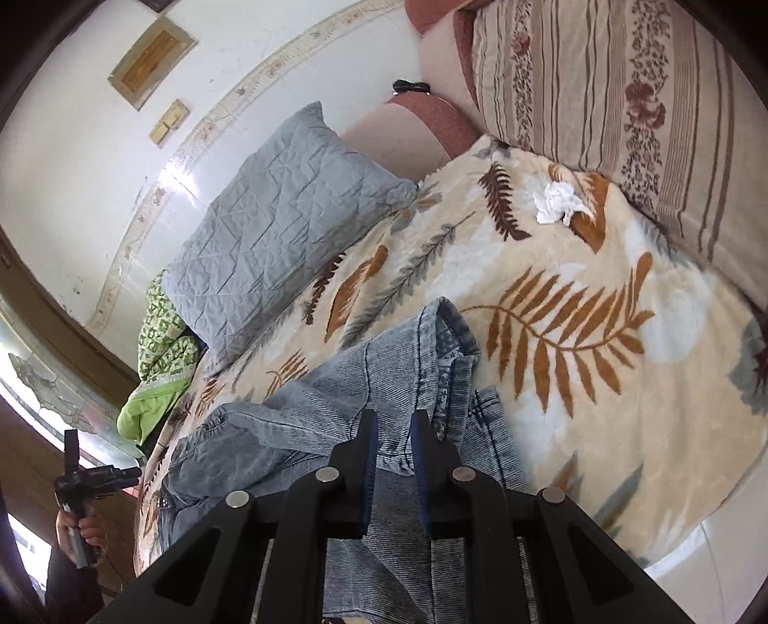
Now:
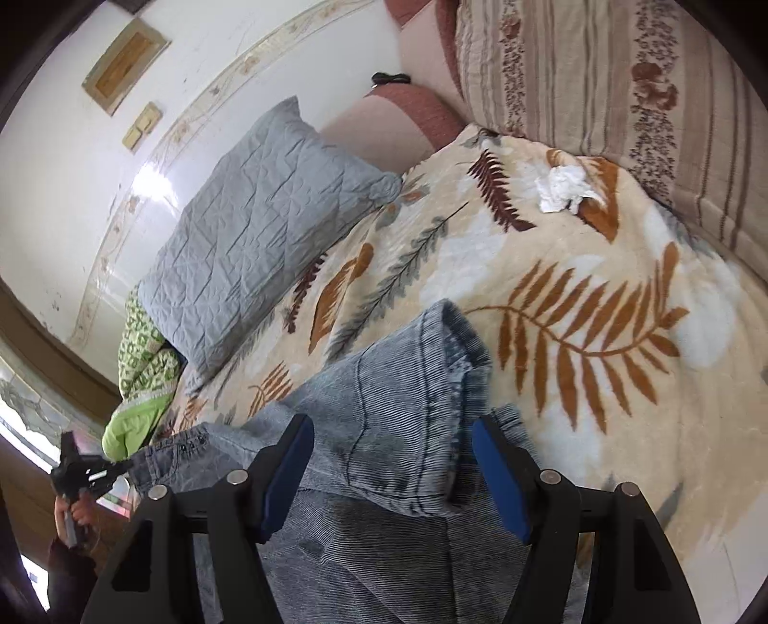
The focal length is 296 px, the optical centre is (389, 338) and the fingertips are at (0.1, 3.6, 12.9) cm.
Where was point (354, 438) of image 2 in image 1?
[358, 408]
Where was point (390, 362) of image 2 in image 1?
[391, 346]
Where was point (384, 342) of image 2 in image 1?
[389, 330]
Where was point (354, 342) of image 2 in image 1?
[365, 333]
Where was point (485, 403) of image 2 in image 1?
[468, 384]
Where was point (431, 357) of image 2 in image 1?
[425, 343]
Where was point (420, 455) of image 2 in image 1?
[409, 420]
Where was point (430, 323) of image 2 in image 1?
[427, 315]
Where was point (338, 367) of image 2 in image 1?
[350, 351]
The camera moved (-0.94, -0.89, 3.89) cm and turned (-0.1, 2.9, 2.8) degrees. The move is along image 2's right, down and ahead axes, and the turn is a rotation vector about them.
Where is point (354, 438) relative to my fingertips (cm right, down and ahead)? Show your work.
In image 1: (358, 408)
Lens distortion: too large to triangulate
Estimated depth ≈ 17.3 cm
Right of the camera ≈ -2.1 cm
Down from the camera ≈ 6.1 cm
Offset = (right, down, depth) − fingertips = (-2.1, 6.1, 17.3) − (0.1, 3.6, 12.9) = (-2.2, 2.5, 4.4) cm
Is that point where the fingertips would close? no
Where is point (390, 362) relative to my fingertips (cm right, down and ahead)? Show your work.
In image 1: (391, 346)
Lens distortion: small
Corrected for the turn = (391, 346) rotated by (0.1, -2.9, -2.8) degrees = (376, 346)
Parallax in y = 346 − 362 = -16 px
Pixels from centre = 346 − 338 = 8 px
Depth = (focal length × move down − pixels from centre × move ahead) ÷ parallax = (296 × (-0.89) − 8 × 3.89) ÷ (-16) = (-263.44 − 31.12) ÷ (-16) = -294.56 ÷ (-16) = 18.4 cm
Right of the camera = (x − centre x) × depth ÷ focal length = (390 − 389) × 18.4 ÷ 296 = 0.1 cm
Down from the camera = (y − centre y) × depth ÷ focal length = (362 − 338) × 18.4 ÷ 296 = 1.5 cm
Offset = (right, down, depth) − fingertips = (0.1, 1.5, 18.4) − (0.1, 3.6, 12.9) = (0.0, -2.1, 5.5) cm
Is that point where the fingertips would close? no
